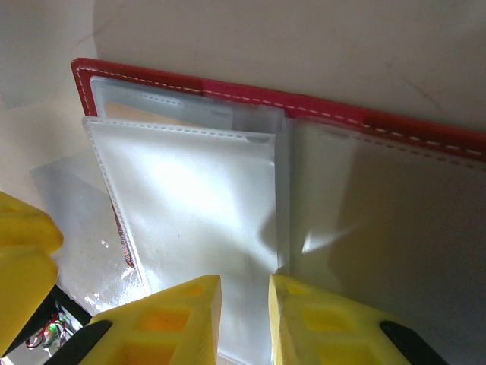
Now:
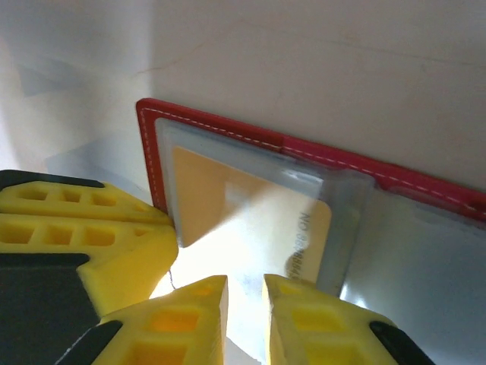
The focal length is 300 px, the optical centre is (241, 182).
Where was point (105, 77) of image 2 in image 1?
[51, 50]
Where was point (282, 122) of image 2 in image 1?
[203, 69]
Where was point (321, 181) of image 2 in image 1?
[232, 115]
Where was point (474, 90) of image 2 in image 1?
out of view
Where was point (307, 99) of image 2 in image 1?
[221, 40]
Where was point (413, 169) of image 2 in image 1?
[317, 96]
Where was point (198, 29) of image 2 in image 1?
out of view
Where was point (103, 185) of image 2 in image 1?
moved
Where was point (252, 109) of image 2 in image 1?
[177, 61]
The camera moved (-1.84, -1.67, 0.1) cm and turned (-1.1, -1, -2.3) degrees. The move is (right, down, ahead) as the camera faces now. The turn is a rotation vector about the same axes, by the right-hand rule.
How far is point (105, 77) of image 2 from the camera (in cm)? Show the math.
Same point in image 1: (51, 50)
Lens distortion: small
Without the rotation = (51, 50) rotated by (1.1, 1, 2.3) degrees = (62, 37)
Disparity in x = 62 − 105 = -43 px
Pixels from centre = 62 − 241 = -179 px
Depth = (focal length × move right − pixels from centre × move ahead) ÷ disparity = (300 × (-1.84) − (-179) × 0.1) ÷ (-43) = (-552 − (-17.9)) ÷ (-43) = -534.1 ÷ (-43) = 12.4 cm
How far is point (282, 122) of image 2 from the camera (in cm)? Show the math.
Same point in image 1: (203, 69)
Lens distortion: small
Without the rotation = (203, 69) rotated by (1.1, 1, 2.3) degrees = (213, 61)
Disparity in x = 213 − 282 = -69 px
Pixels from centre = 213 − 241 = -28 px
Depth = (focal length × move right − pixels from centre × move ahead) ÷ disparity = (300 × (-1.84) − (-28) × 0.1) ÷ (-69) = (-552 − (-2.8)) ÷ (-69) = -549.2 ÷ (-69) = 8.0 cm
